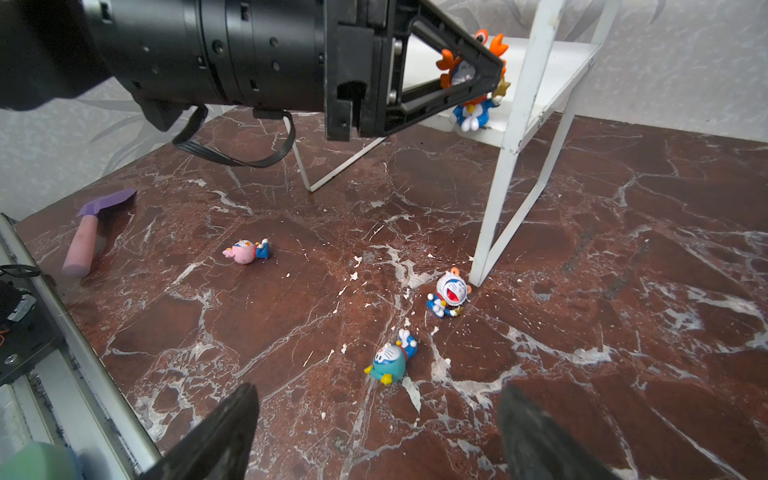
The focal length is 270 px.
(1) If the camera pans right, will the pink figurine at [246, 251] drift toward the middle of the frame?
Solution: no
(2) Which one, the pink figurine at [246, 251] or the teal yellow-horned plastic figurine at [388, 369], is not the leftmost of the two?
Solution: the teal yellow-horned plastic figurine
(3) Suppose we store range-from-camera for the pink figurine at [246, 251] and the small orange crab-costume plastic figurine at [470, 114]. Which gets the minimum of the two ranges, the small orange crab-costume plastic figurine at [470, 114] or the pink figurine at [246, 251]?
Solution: the small orange crab-costume plastic figurine
